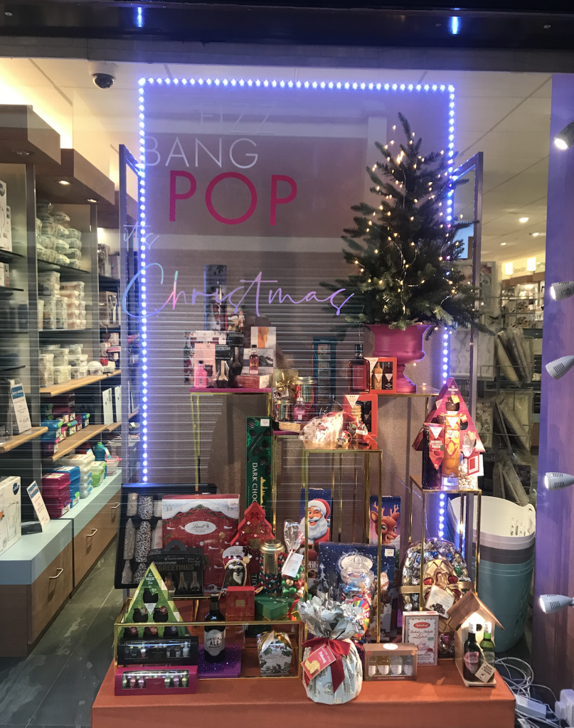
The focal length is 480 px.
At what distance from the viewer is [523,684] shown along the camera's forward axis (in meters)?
2.14

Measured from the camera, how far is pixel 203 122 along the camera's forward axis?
7.04ft

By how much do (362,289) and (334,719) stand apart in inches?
63.1

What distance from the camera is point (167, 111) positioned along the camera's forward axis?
2.14 metres

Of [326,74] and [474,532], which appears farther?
[474,532]

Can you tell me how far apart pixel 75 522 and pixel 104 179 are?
172 cm

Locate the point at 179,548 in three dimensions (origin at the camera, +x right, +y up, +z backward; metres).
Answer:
(-0.44, -0.76, -2.00)

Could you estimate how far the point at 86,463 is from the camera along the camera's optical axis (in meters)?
2.55

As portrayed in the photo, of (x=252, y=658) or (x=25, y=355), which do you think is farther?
(x=25, y=355)

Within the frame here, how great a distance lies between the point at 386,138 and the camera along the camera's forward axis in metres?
2.18

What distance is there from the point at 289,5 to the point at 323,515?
1.94m

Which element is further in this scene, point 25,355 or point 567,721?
point 25,355

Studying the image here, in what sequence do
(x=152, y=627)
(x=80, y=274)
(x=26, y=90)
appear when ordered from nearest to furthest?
(x=152, y=627)
(x=26, y=90)
(x=80, y=274)

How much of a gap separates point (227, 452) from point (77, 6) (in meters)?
1.77

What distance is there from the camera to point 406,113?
2.20 meters

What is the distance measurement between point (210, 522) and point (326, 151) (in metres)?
1.71

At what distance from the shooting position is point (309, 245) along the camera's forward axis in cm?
221

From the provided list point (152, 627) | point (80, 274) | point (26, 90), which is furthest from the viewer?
point (80, 274)

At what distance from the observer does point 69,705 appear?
203cm

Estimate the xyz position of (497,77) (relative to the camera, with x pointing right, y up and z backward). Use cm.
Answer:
(86, 117, -198)

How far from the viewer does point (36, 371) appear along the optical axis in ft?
7.87

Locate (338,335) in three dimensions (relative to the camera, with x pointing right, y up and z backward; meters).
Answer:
(0.23, 0.13, -2.19)

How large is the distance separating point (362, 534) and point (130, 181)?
197cm
